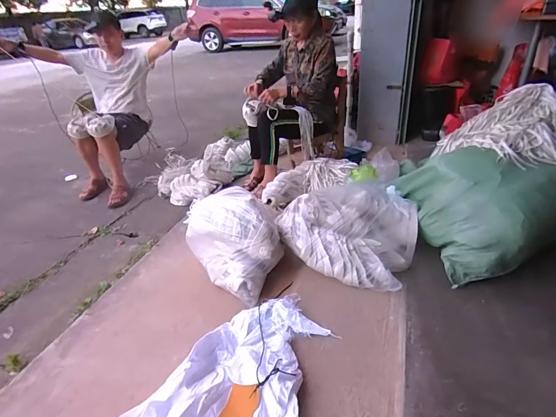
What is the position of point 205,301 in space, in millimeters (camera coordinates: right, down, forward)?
(-295, 378, 1381)

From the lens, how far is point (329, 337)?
1.086 metres

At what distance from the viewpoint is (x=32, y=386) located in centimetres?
108.2

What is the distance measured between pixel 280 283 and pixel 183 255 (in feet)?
1.701

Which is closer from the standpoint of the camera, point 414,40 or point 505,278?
point 505,278

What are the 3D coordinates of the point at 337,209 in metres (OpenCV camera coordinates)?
(0.244, 0.004, 1.377)

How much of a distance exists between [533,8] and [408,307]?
1.963m

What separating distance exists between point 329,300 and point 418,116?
1.865 meters

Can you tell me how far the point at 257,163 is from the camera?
2196mm

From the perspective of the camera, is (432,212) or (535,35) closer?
(432,212)

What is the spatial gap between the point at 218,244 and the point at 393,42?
174.1 cm

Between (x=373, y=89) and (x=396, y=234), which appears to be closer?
(x=396, y=234)

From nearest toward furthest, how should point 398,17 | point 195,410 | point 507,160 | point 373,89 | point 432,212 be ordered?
point 195,410
point 507,160
point 432,212
point 398,17
point 373,89

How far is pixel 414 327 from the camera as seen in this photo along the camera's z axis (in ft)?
3.540

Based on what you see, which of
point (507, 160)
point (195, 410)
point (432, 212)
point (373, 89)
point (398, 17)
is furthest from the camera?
point (373, 89)

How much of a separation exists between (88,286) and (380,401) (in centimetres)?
126.9

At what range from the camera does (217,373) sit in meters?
0.997

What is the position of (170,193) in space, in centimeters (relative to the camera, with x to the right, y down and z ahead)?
(-69.4, -9.7, 218.3)

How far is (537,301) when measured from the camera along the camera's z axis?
3.802 feet

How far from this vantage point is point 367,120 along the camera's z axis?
2500 millimetres

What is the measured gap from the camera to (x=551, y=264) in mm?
1256

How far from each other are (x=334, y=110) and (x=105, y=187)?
1.693 meters

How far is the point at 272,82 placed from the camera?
2.037 metres
